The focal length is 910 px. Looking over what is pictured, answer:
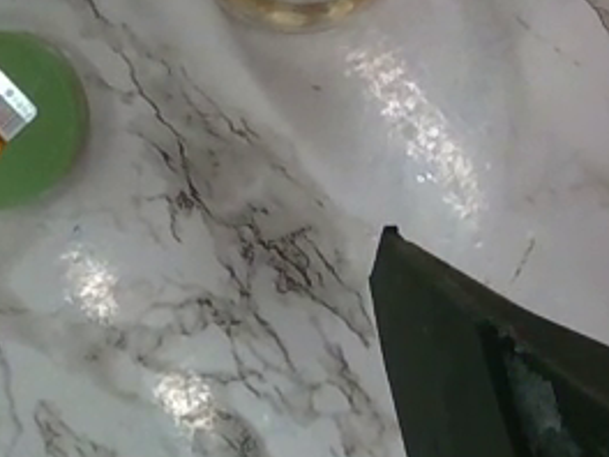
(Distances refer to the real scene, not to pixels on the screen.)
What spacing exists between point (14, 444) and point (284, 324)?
0.09 metres

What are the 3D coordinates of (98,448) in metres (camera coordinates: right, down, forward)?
(-0.062, 0.066, 0.273)

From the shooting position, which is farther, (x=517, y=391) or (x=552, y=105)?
(x=552, y=105)

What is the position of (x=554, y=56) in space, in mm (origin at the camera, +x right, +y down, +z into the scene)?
(67, -47, 258)

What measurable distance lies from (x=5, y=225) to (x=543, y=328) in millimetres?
188

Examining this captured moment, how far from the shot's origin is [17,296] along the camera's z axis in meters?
0.26

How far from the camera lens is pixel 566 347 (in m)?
0.10

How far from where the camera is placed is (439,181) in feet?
0.86

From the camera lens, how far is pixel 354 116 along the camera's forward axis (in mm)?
258

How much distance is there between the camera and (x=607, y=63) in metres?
0.26

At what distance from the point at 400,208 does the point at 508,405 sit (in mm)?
166

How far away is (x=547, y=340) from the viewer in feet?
0.35

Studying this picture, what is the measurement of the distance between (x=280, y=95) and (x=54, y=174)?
67 mm

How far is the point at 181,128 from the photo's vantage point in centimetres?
25.6

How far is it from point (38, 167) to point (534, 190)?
0.14 meters

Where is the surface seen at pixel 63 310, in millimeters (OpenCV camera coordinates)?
(-71, 24, 264)

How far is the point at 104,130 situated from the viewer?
0.26m

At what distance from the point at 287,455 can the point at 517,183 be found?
10.3 centimetres

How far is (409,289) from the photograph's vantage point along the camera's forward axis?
13.4cm

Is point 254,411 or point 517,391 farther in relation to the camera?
point 254,411
